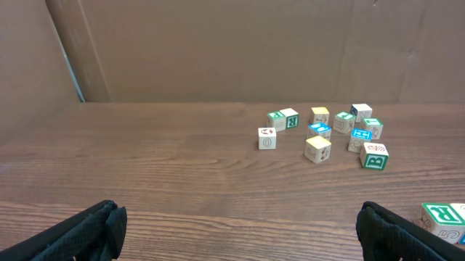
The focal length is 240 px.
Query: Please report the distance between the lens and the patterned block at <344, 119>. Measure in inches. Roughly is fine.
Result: It's about 18 in away.
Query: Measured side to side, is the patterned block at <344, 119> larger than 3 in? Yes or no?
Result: No.
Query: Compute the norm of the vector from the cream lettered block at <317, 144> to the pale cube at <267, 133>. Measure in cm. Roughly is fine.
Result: About 9 cm.
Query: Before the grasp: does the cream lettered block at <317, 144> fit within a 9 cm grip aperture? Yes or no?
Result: Yes.
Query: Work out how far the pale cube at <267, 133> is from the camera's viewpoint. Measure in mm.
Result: The camera is 422 mm from the pale cube at <267, 133>.
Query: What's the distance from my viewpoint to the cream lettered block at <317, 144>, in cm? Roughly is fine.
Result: Approximately 38 cm.
